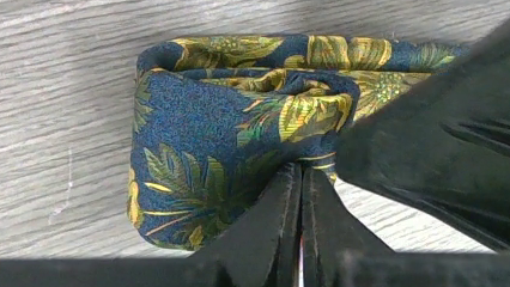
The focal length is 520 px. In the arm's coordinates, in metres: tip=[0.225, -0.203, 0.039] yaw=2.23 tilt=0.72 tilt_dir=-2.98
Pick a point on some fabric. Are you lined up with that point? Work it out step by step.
Fabric: pixel (249, 101)
Where the gripper would land if it went straight down: (267, 151)
Error right in the image ≈ -0.018 m
Error up in the image ≈ 0.028 m
Image right, in the arm's axes = (cos(yaw), sin(yaw)) = (cos(2.23), sin(2.23)) = (-0.612, 0.790)
Image up, in the arm's axes = (-sin(yaw), cos(yaw)) = (-0.790, -0.612)
Move = error right × image right + error up × image up = -0.018 × (-0.612, 0.790) + 0.028 × (-0.790, -0.612) = (-0.011, -0.031) m
Target = tip + move = (0.225, -0.203) + (-0.011, -0.031) = (0.214, -0.234) m
Length of the move = √((-0.011)² + (-0.031)²) = 0.033 m
Lined up (within 0.02 m)? 0.033 ≥ 0.02, so no
